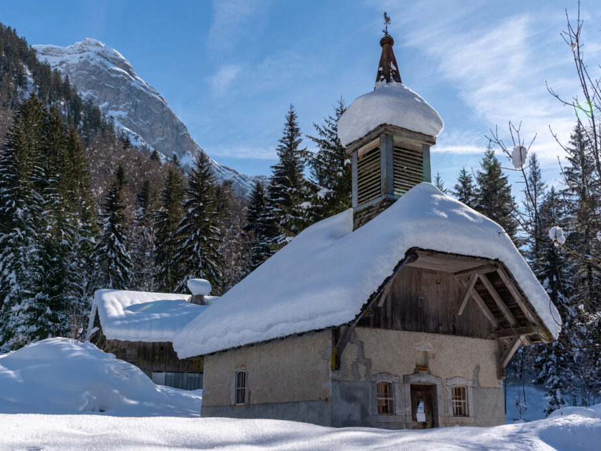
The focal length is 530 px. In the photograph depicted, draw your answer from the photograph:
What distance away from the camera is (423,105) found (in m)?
14.2

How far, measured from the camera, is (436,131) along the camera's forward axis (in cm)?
1450

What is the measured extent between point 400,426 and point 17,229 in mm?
29639

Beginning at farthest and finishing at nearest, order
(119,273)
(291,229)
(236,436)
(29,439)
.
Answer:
1. (119,273)
2. (291,229)
3. (236,436)
4. (29,439)

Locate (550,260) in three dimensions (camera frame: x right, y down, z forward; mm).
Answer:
(14865, 2055, 31475)

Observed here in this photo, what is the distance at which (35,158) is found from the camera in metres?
38.3

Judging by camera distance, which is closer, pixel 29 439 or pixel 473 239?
pixel 29 439

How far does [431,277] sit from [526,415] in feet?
85.2

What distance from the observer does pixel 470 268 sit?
11.5m

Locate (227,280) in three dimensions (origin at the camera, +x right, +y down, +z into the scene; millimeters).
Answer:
(-6409, 4802, 46337)

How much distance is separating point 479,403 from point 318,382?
4144mm

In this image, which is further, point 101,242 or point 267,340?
point 101,242

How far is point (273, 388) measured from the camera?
38.6 feet

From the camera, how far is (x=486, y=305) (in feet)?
41.2

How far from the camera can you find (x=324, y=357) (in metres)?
10.1

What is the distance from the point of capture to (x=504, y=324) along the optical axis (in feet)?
41.0

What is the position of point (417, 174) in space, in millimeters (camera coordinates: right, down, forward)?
(3112, -1358, 14098)

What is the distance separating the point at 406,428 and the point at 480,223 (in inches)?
174

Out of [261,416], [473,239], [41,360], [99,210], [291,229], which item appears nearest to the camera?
[473,239]

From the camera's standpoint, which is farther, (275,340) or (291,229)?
(291,229)

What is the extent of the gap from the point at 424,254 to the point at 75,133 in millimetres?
52205

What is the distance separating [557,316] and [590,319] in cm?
412

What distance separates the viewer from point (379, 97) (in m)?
13.9
